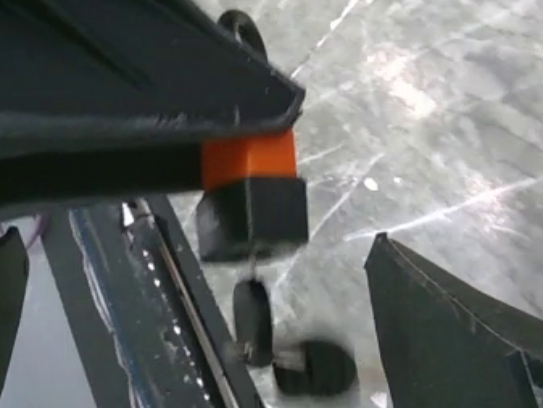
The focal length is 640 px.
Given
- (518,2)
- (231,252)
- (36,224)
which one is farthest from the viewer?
(36,224)

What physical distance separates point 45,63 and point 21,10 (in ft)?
0.045

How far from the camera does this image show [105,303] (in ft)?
1.581

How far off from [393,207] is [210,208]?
17.2 centimetres

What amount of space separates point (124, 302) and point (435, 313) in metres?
0.389

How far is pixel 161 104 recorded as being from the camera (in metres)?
0.139

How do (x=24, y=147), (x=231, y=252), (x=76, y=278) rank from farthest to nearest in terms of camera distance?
(x=76, y=278)
(x=231, y=252)
(x=24, y=147)

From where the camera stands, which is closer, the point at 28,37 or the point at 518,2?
the point at 28,37

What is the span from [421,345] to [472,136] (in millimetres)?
199

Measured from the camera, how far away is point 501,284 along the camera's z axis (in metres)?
0.282

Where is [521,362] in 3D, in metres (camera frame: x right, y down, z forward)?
(0.030, 0.019, 0.080)

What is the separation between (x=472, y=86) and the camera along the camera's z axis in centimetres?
29.5

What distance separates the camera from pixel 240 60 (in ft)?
0.486

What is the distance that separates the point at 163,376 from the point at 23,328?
0.692 feet

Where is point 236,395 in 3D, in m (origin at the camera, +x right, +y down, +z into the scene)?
(-0.022, 0.117, 0.393)

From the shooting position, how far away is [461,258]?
29.5 cm

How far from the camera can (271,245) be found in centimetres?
15.3

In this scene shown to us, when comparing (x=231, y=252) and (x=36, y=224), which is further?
(x=36, y=224)

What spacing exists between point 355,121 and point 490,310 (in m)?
0.245

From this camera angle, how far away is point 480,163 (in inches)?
11.44

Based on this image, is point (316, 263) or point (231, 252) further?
point (316, 263)

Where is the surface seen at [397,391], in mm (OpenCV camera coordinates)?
(25, 37, 129)

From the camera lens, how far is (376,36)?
33.2 centimetres
